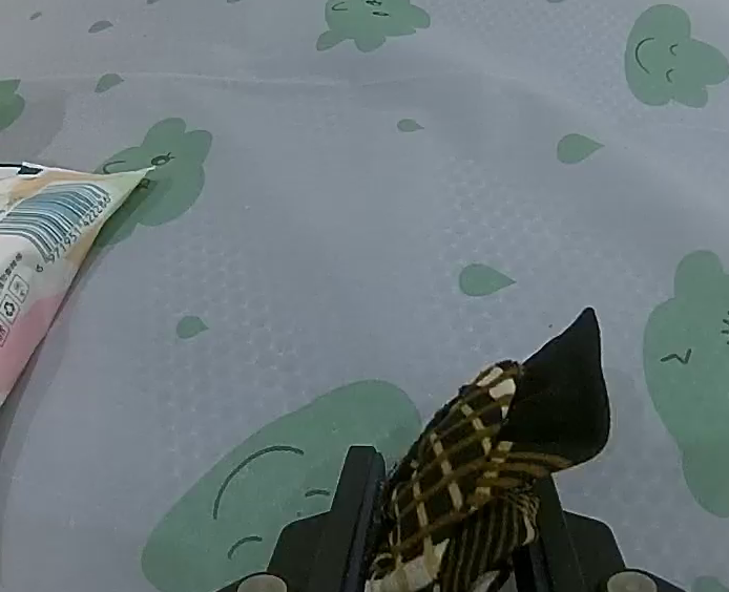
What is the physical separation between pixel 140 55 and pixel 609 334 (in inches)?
8.95

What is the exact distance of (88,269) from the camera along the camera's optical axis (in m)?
0.179

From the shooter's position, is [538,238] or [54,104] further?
[54,104]

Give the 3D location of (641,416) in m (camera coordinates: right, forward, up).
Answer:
(0.061, 0.134, -0.027)

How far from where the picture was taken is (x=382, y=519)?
89mm

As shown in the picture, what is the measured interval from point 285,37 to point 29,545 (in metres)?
0.211

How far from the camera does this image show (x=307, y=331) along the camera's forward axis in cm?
15.8

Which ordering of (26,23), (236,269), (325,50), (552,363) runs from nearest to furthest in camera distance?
1. (552,363)
2. (236,269)
3. (325,50)
4. (26,23)

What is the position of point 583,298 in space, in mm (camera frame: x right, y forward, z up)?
(55, 157, -1)

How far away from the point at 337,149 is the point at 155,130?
2.78 inches

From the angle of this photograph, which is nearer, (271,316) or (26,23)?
(271,316)

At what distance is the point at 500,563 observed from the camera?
3.20 inches

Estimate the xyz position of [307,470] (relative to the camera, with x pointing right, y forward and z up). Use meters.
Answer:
(-0.013, 0.134, -0.037)

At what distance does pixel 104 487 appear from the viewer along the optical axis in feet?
0.440

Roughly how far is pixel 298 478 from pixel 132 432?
1.66 inches

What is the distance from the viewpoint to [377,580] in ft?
0.258

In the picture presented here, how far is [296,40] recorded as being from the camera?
0.251 m

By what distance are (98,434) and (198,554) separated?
4.1 centimetres

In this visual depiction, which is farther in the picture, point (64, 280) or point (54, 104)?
point (54, 104)

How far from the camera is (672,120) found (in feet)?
0.667

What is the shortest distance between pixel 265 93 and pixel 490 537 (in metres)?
0.189

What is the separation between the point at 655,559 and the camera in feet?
0.366

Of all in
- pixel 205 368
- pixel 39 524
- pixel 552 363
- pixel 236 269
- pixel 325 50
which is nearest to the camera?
pixel 552 363
